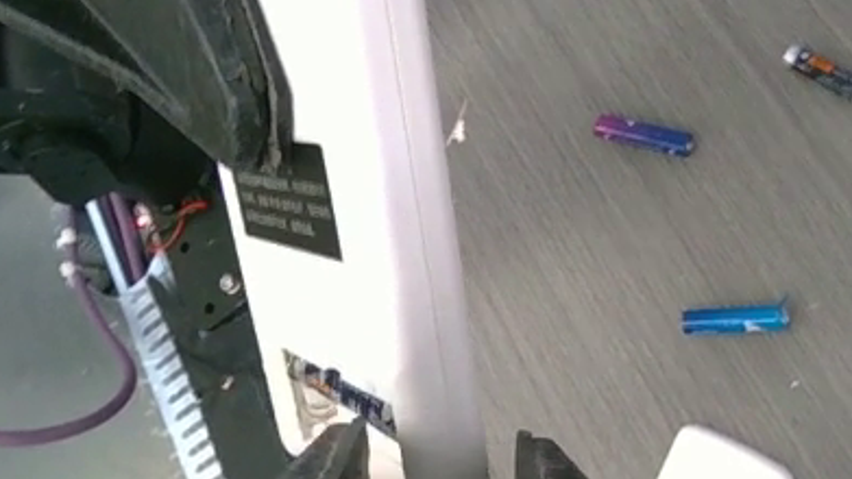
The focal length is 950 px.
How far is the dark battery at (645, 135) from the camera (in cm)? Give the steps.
True size: about 4.5 cm
Opposite edges: (593, 124), (693, 146)
Apparent size = sqrt((693 - 593)^2 + (146 - 124)^2) = 102 px
Depth = focal length * true size / apparent size = 950 * 4.5 / 102 = 41.9 cm
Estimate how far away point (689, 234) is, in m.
0.404
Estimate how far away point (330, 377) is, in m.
0.155
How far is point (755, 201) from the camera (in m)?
0.392
